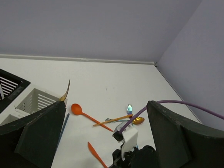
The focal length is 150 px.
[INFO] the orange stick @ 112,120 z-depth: 57.1 centimeters
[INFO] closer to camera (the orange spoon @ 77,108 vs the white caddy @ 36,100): the white caddy
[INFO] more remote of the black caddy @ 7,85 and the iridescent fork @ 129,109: the iridescent fork
